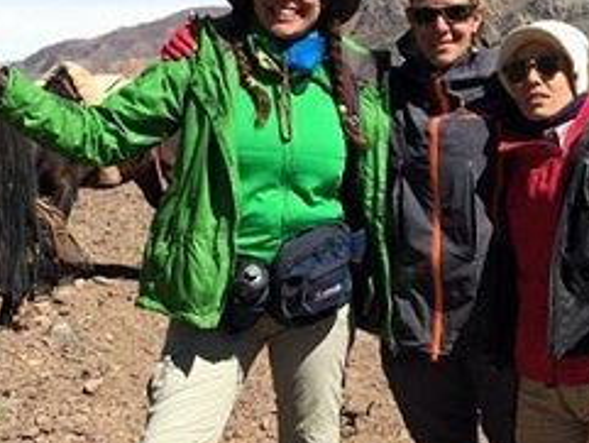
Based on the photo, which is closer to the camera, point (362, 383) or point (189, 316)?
point (189, 316)

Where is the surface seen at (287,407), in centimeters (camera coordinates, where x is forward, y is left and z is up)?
(362, 2, -57)

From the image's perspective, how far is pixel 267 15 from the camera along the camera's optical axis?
346 cm

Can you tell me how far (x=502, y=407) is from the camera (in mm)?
3565

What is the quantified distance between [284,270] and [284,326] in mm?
196

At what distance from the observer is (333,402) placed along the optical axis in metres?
3.61

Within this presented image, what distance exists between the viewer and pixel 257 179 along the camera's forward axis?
11.2 feet

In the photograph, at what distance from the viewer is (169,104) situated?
345cm

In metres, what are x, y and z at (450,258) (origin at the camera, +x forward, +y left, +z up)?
(3.48, -0.46, -0.11)

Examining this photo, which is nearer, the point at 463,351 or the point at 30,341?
the point at 463,351

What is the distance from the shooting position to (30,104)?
10.9ft

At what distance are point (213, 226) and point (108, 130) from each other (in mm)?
403

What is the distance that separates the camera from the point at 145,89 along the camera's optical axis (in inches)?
135

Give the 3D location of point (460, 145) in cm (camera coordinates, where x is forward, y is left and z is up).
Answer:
(344, -49, 22)

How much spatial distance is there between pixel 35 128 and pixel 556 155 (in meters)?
1.43

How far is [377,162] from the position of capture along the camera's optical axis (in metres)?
3.51

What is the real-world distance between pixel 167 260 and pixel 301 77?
0.65 m

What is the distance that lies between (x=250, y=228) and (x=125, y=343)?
4.93m

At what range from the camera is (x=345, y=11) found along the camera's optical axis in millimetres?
3607

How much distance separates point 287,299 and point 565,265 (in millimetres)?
794

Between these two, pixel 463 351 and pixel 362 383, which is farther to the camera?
pixel 362 383
